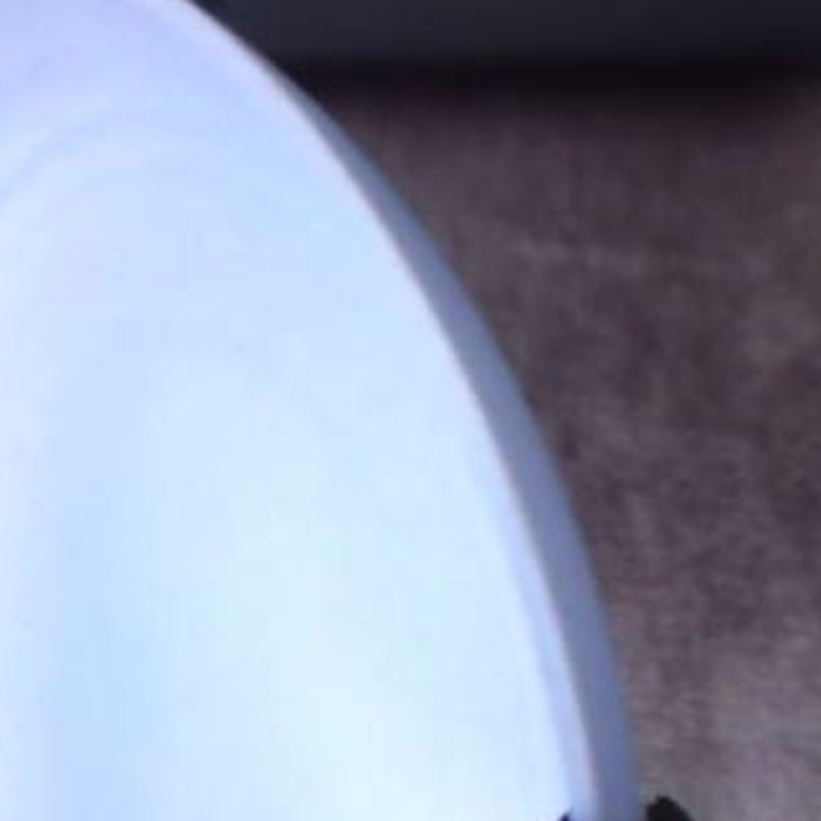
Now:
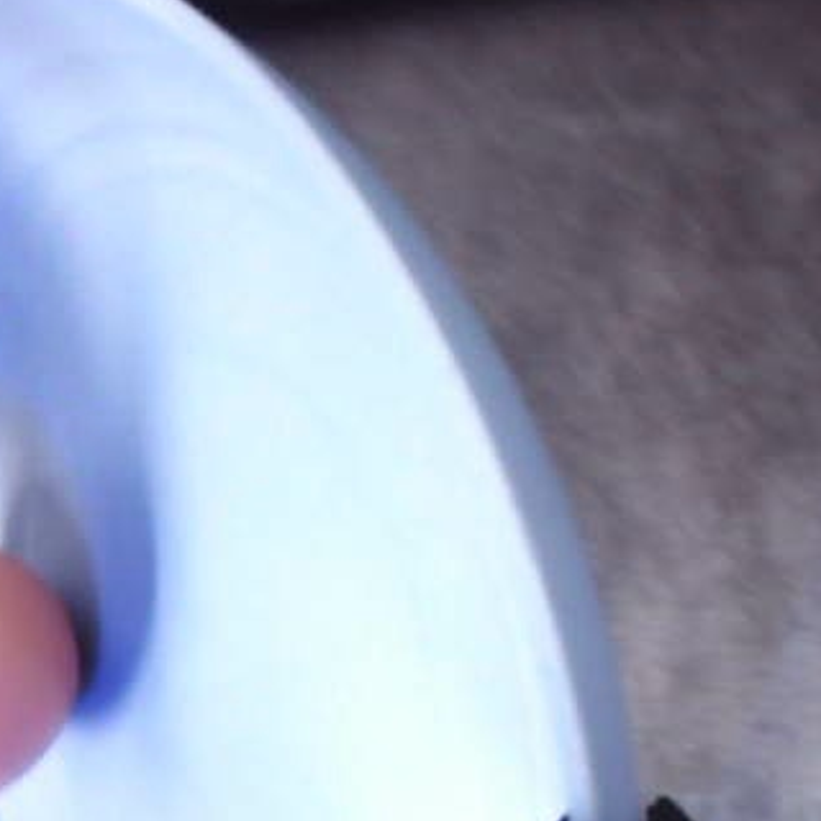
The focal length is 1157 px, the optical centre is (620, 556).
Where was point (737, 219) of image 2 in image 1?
[702, 378]
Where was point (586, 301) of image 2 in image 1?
hidden
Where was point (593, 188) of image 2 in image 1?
[549, 320]
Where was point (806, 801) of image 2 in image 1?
out of view
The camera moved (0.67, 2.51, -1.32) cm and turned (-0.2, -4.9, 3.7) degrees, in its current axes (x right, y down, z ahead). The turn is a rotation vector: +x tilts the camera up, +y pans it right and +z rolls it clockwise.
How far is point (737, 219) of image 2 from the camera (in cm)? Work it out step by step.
Same point in image 1: (702, 378)
Lens distortion: small
Without the rotation = (702, 378) rotated by (0.2, 4.9, -3.7) degrees = (790, 364)
Parallax in y = 364 - 219 = 145 px
Pixels from centre = 364 - 556 = -192 px
Depth = (focal length · move down - pixels from centre · move ahead) / parallax = (1157 · 2.51 - (-192) · (-1.32)) / 145 = (2904.07 - 253.44) / 145 = 2650.63 / 145 = 18.3 cm
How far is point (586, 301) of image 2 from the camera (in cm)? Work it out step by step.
Same point in image 1: hidden, so can't triangulate
Estimated depth ≈ 20.6 cm
